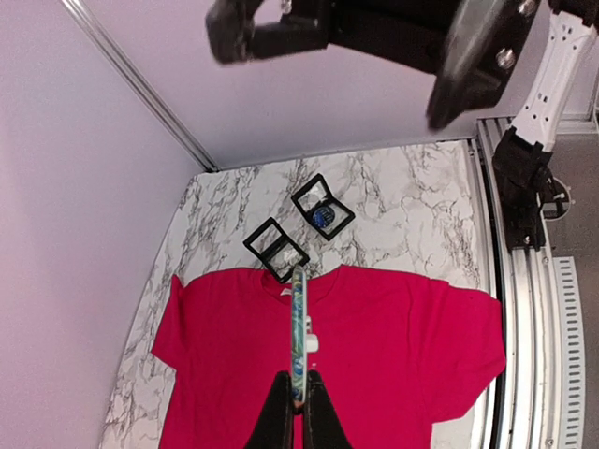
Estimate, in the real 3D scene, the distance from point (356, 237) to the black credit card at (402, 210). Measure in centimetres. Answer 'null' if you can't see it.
null
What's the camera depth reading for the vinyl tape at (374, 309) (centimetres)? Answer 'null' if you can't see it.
null
